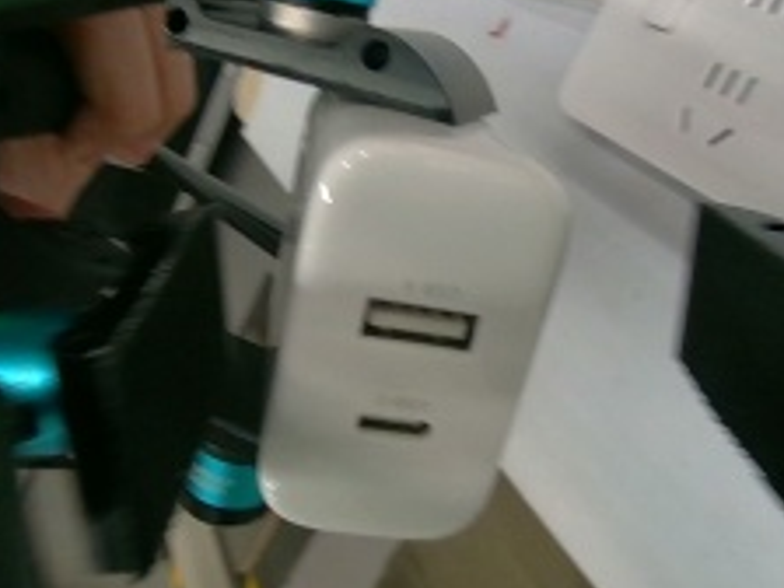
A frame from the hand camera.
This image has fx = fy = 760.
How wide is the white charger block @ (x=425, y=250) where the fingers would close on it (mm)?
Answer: 28 mm.
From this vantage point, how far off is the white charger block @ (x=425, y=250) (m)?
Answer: 0.079 m.
